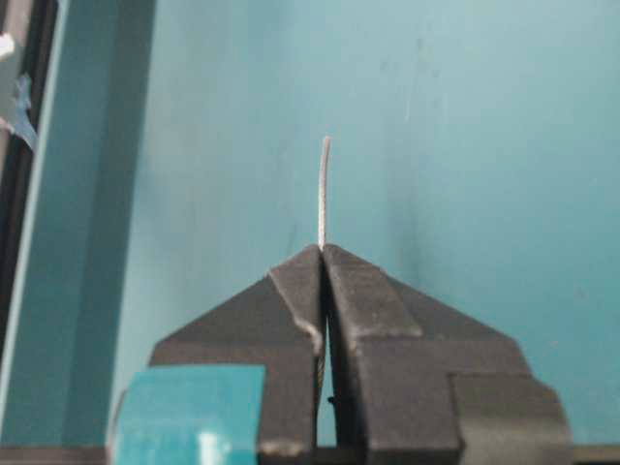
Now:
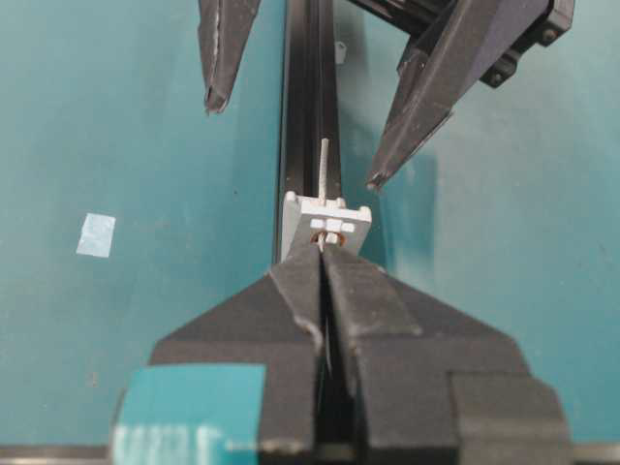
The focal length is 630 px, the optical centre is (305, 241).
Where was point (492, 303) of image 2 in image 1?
[257, 124]
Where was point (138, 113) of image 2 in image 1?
out of view
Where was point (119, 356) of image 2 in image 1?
out of view
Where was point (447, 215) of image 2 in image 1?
[230, 24]
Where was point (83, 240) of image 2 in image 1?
out of view
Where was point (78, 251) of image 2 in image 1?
out of view
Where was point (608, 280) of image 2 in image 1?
[411, 82]
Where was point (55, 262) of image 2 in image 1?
out of view
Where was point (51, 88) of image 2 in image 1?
out of view
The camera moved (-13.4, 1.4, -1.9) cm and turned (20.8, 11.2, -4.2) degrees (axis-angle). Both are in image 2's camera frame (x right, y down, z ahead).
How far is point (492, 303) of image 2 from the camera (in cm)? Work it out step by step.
In image 1: (257, 124)
Lens distortion: small
With the camera's turn undone = (257, 124) rotated by (-20.8, -11.2, 4.2) degrees = (129, 348)
Parallax in x = 129 - 492 = -363 px
Pixels from centre = 129 - 305 = -176 px
Depth = (focal length × move right - pixels from centre × move ahead) / parallax = (630 × (-13.4) - (-176) × (-1.9)) / (-363) = (-8442 - 334.4) / (-363) = -8776.4 / (-363) = 24.2 cm
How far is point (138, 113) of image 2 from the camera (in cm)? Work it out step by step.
In image 1: out of view, so can't triangulate
Depth ≈ 26.1 cm
